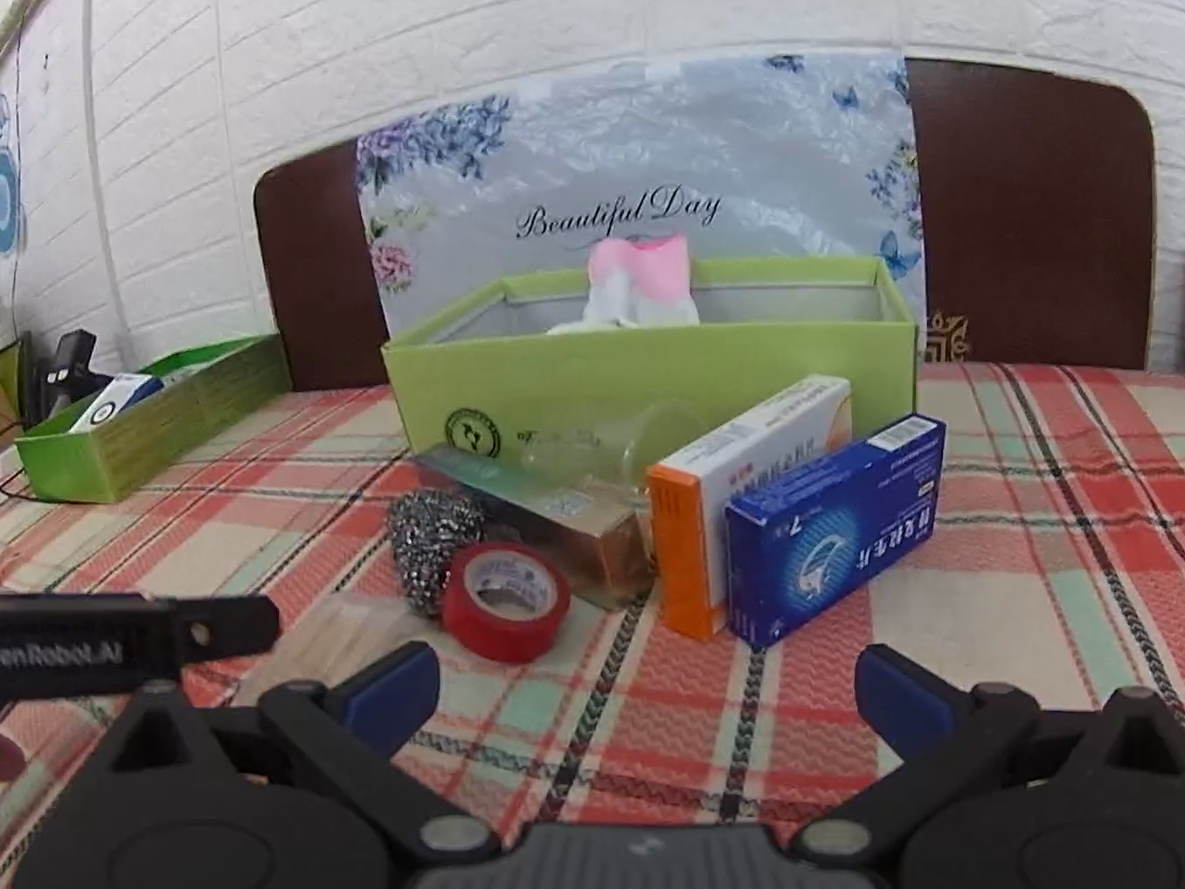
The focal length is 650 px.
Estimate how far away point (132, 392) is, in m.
0.47
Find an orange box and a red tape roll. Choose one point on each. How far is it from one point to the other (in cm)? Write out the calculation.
Orange box: pixel (806, 421), depth ~ 24.9 cm
Red tape roll: pixel (504, 602), depth ~ 22.9 cm
Offset across the image ~ 13.2 cm
Depth offset = 24.9 - 22.9 = 2.0 cm
Total distance = sqrt(offset across the image**2 + depth offset**2) = sqrt(13.2**2 + 2.0**2) = 13.4 cm
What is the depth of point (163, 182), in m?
0.60
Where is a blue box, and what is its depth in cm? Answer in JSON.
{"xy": [829, 524], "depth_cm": 21.9}
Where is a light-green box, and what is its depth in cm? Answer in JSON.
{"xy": [475, 373], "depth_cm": 32.7}
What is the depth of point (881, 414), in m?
0.28
